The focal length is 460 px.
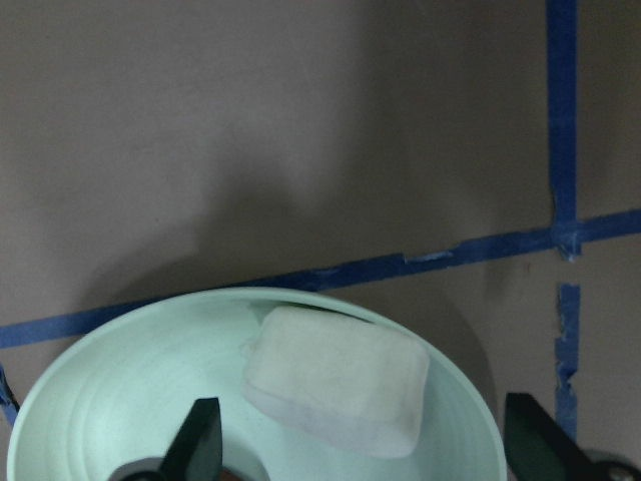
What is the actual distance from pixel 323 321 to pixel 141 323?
6.2 cm

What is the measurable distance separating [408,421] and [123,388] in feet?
0.39

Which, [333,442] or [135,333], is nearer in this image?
[333,442]

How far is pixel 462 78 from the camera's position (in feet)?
0.51

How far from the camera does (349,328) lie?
0.505 feet

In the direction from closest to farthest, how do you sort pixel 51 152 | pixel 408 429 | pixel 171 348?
pixel 408 429
pixel 51 152
pixel 171 348

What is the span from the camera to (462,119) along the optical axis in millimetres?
161

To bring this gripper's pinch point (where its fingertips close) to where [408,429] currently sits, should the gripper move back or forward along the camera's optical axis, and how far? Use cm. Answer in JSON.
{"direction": "back", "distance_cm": 2.3}

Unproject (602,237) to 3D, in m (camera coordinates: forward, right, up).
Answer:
(0.179, 0.107, 0.002)

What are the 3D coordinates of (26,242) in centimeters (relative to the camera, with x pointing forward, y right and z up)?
(17.2, -11.0, 0.0)

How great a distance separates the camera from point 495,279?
18.4 cm

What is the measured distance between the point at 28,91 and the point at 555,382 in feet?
0.77

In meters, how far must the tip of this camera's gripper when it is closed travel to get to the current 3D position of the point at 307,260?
0.06

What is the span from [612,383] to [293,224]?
158mm

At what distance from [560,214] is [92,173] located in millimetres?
171

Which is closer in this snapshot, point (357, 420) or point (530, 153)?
point (357, 420)

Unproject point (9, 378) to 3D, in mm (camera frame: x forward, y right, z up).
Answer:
(194, -132, -57)

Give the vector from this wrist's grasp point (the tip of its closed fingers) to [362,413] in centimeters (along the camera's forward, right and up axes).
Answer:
(-2.3, -0.1, 0.7)

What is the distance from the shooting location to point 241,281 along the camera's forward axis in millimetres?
180

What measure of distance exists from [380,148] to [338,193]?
22 millimetres

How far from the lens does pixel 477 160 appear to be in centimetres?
16.6

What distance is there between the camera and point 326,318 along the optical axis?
0.517 feet

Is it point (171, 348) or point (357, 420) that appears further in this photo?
point (171, 348)

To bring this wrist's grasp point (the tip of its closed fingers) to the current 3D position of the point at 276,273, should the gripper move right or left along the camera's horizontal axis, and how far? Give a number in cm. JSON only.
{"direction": "left", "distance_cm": 3.0}

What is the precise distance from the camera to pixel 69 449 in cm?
19.2

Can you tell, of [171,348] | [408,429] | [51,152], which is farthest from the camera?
[171,348]

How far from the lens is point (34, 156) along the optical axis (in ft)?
0.53
